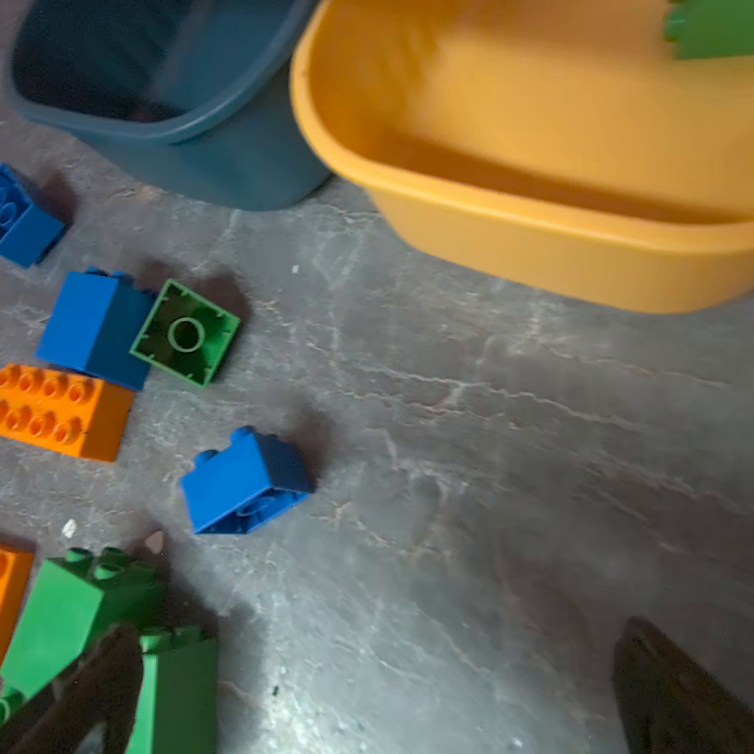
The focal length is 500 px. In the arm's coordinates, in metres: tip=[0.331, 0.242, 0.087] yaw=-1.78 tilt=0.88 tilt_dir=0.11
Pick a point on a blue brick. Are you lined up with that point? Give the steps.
Blue brick: pixel (19, 226)
Where the gripper would land if lowered straight down: (447, 619)
Offset right in the image: about -0.209 m
Offset up in the image: about 0.171 m
Image right, in the arm's axes = (cos(yaw), sin(yaw)) = (cos(-1.78), sin(-1.78)) = (-0.208, -0.978)
Image up, in the arm's axes = (-sin(yaw), cos(yaw)) = (0.978, -0.208)
Move = offset right * image right + offset up * image up = -0.209 * (-0.208, -0.978) + 0.171 * (0.978, -0.208) = (0.211, 0.169) m
New position = tip + move = (0.331, 0.242) + (0.211, 0.169) = (0.542, 0.411) m
Distance to move = sqrt(0.211^2 + 0.169^2) = 0.270 m
Lined up (within 0.02 m)? 0.270 >= 0.02, so no
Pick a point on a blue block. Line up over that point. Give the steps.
Blue block: pixel (244, 483)
Where the gripper would land if lowered straight down: (447, 619)
Offset right in the image: about -0.057 m
Offset up in the image: about 0.039 m
Image right, in the arm's axes = (cos(yaw), sin(yaw)) = (cos(-1.78), sin(-1.78)) = (-0.208, -0.978)
Image up, in the arm's axes = (-sin(yaw), cos(yaw)) = (0.978, -0.208)
Move = offset right * image right + offset up * image up = -0.057 * (-0.208, -0.978) + 0.039 * (0.978, -0.208) = (0.050, 0.048) m
New position = tip + move = (0.331, 0.242) + (0.050, 0.048) = (0.381, 0.290) m
Distance to move = sqrt(0.050^2 + 0.048^2) = 0.069 m
Lined up before the move (within 0.02 m)? 0.069 >= 0.02, so no
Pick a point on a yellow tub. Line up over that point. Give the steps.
Yellow tub: pixel (622, 176)
Where the gripper would land if lowered straight down: (447, 619)
Offset right in the image: about 0.073 m
Offset up in the image: about 0.135 m
Image right, in the arm's axes = (cos(yaw), sin(yaw)) = (cos(-1.78), sin(-1.78)) = (-0.208, -0.978)
Image up, in the arm's axes = (-sin(yaw), cos(yaw)) = (0.978, -0.208)
Move = offset right * image right + offset up * image up = 0.073 * (-0.208, -0.978) + 0.135 * (0.978, -0.208) = (0.117, -0.099) m
New position = tip + move = (0.331, 0.242) + (0.117, -0.099) = (0.448, 0.143) m
Distance to move = sqrt(0.117^2 + (-0.099)^2) = 0.153 m
Lined up before the move (within 0.02 m)? 0.153 >= 0.02, so no
